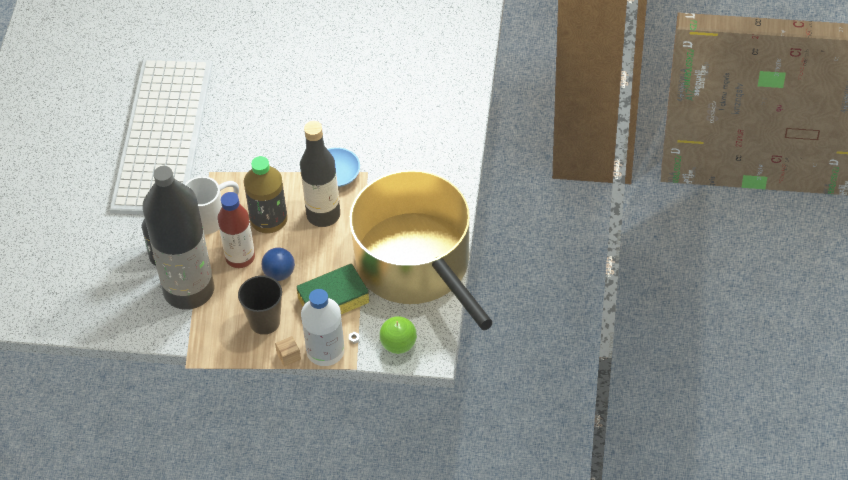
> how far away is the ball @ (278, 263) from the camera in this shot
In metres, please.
Around 3.22 m
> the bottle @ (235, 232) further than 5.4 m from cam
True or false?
False
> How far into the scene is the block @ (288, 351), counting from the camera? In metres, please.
Around 3.14 m
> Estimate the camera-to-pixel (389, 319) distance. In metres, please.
Around 3.15 m
